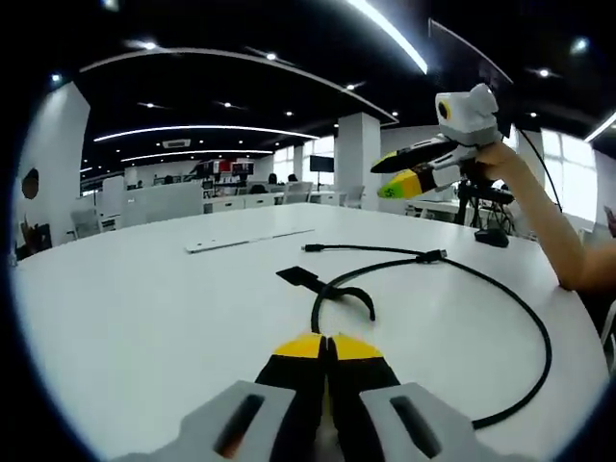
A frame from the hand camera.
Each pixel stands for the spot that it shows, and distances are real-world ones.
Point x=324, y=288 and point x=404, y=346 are 10 centimetres apart.
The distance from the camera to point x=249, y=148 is 545 centimetres.
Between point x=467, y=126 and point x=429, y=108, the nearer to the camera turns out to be point x=467, y=126.
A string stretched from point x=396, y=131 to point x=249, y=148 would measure 417 centimetres.
